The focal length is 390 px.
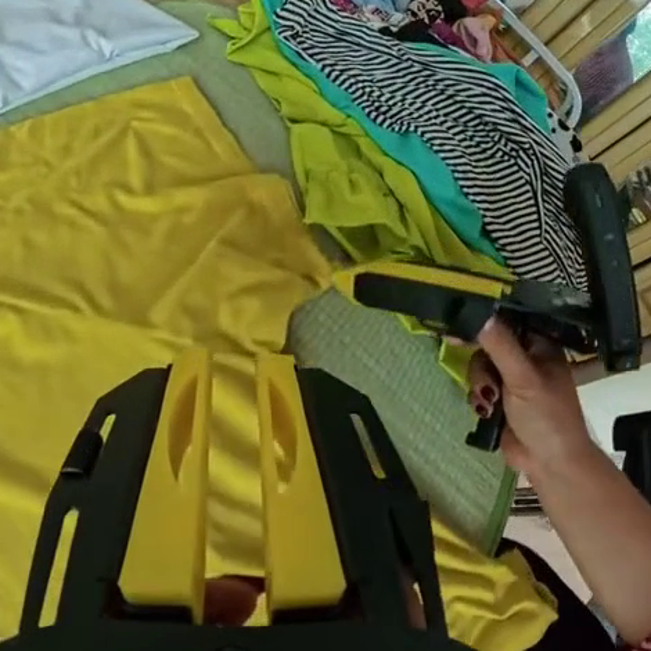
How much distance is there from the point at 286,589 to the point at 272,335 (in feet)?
0.82

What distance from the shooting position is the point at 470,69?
0.47 metres

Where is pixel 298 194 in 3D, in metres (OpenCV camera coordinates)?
(-0.023, -0.131, 0.381)

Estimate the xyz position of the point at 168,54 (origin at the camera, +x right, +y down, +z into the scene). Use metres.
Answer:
(-0.165, -0.329, 0.378)

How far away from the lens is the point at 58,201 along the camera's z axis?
249 mm

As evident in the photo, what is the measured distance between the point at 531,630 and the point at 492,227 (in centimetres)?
44.9

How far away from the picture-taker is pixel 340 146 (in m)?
0.44

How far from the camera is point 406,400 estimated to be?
348mm

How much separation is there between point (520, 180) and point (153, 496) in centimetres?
57.3

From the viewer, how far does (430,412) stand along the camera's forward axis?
1.169 feet

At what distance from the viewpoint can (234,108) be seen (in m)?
0.39

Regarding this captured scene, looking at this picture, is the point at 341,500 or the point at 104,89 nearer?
the point at 341,500

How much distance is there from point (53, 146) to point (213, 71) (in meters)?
0.23

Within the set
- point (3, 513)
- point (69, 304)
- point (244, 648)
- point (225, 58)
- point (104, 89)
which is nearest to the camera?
point (244, 648)

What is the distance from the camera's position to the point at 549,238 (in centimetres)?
50.0

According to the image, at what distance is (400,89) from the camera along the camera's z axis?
1.605 feet

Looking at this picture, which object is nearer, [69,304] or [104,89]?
[69,304]

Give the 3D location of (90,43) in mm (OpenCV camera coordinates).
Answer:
(-216, -300, 292)

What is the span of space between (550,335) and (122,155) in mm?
352

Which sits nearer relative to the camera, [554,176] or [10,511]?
[10,511]

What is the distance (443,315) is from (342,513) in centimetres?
16.3

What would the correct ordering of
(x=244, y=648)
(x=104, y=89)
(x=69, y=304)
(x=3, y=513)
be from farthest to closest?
(x=104, y=89)
(x=69, y=304)
(x=3, y=513)
(x=244, y=648)

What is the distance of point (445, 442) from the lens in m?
0.35
